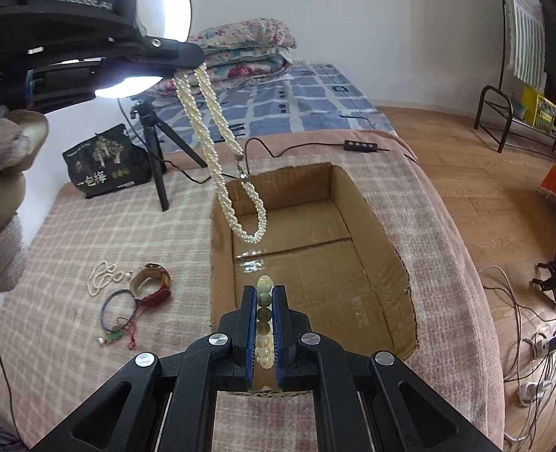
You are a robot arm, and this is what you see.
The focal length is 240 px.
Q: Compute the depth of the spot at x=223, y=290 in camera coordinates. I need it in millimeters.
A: 228
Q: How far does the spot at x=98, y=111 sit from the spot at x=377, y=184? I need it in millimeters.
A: 999
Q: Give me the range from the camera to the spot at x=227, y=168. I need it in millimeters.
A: 447
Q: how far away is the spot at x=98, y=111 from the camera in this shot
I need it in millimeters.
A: 668
